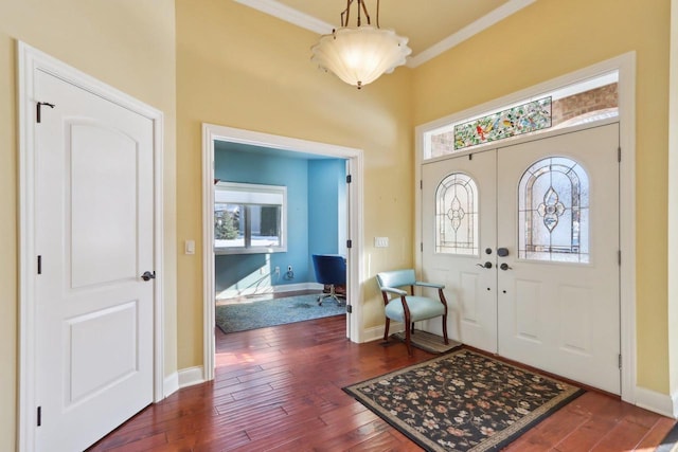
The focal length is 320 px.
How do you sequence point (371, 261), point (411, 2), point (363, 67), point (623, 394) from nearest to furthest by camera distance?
point (363, 67)
point (623, 394)
point (411, 2)
point (371, 261)

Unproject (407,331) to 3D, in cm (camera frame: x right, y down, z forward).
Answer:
(71, 111, 333)

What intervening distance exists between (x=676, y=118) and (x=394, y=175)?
8.02 feet

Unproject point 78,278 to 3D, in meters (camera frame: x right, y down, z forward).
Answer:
(-1.57, 0.32, 1.92)

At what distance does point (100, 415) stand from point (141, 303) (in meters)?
0.72

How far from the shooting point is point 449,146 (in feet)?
12.5

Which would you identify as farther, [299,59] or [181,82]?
[299,59]

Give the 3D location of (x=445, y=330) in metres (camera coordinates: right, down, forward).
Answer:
(1.21, 1.19, 3.62)

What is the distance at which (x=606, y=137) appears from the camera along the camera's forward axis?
250 centimetres

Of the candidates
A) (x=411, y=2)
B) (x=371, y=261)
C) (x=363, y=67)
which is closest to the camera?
(x=363, y=67)

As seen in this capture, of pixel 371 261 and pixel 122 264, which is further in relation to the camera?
pixel 371 261

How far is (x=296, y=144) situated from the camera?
129 inches

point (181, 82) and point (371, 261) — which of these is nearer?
point (181, 82)

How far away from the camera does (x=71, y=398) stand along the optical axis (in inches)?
73.3

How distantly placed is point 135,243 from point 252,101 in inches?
65.4

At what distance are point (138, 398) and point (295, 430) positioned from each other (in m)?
1.19

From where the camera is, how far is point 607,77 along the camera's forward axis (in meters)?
2.58

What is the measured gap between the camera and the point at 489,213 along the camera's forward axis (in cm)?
331

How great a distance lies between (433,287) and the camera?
3.70 meters

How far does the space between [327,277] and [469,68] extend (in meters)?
3.79

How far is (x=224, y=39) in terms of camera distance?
291 cm

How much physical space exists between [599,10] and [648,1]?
319 mm

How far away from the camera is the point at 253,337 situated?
13.0ft
